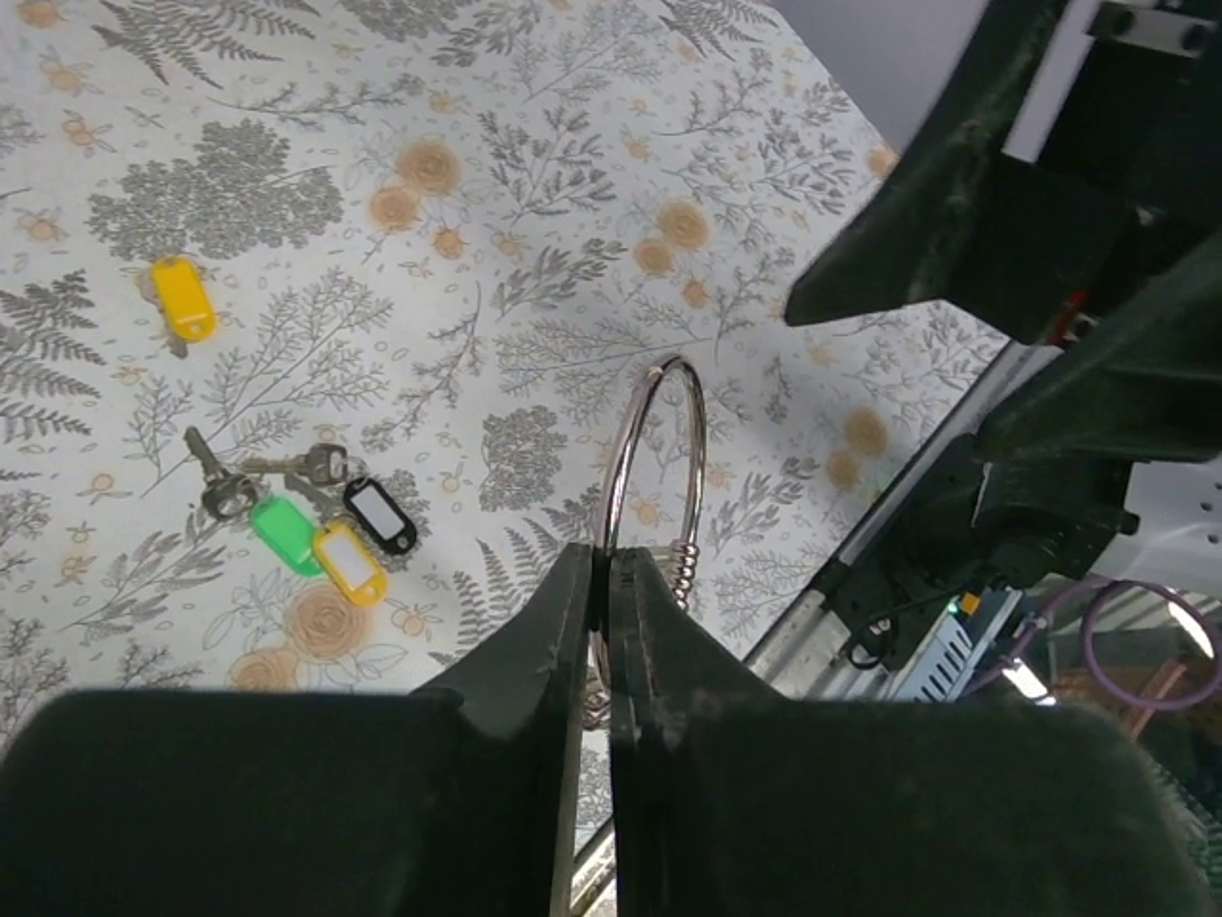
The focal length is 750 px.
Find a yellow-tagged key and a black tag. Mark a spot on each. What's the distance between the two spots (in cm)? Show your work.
Yellow-tagged key: at (188, 310), depth ≈ 39.2 cm
Black tag: at (388, 526), depth ≈ 40.3 cm
Difference across the image ≈ 15.6 cm
Depth difference = 40.3 − 39.2 = 1.1 cm
Distance = √(difference across the image² + depth difference²) = √(15.6² + 1.1²) = 15.6 cm
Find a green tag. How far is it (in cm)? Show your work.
Location: (281, 526)
Opposite edges: (260, 504), (318, 562)
Apparent span = √((318 − 260)² + (562 − 504)²) = 82 px
True span ≈ 4.2 cm
Distance from the camera = focal length × true span ÷ apparent span = 750 × 4.2 ÷ 82 = 38.4 cm
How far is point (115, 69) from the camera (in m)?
0.419
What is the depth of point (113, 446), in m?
0.367
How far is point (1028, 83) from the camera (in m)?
0.213
